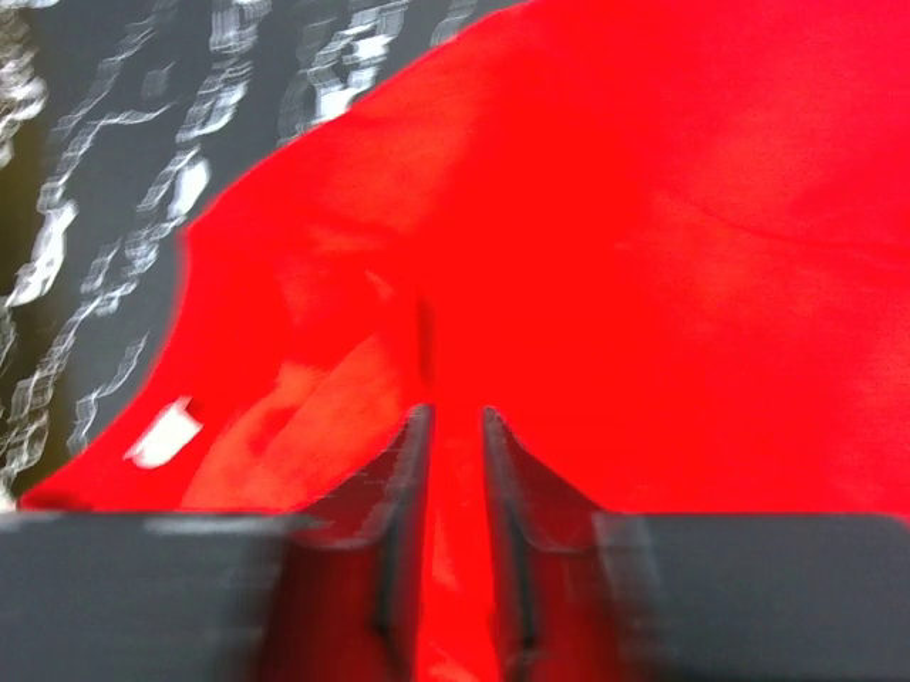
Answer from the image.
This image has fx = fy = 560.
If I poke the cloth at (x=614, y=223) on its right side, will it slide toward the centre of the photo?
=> yes
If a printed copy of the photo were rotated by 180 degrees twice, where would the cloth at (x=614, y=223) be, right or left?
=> right
